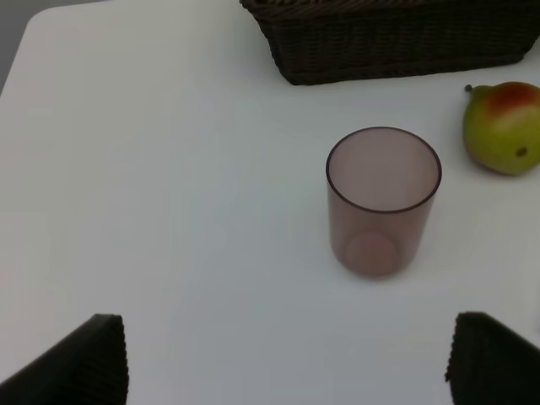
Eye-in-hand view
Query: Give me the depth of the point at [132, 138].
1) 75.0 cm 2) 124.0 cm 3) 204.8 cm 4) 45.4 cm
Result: 4
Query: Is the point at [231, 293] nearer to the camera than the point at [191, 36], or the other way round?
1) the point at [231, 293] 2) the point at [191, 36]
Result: 1
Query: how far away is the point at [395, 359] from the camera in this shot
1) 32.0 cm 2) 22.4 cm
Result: 1
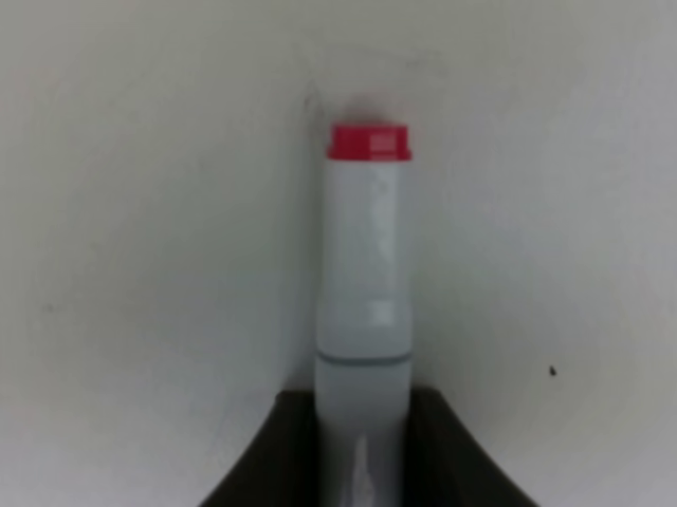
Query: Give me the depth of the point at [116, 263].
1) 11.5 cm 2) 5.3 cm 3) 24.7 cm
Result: 1
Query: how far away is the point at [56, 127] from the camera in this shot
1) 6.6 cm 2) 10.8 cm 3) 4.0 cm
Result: 2
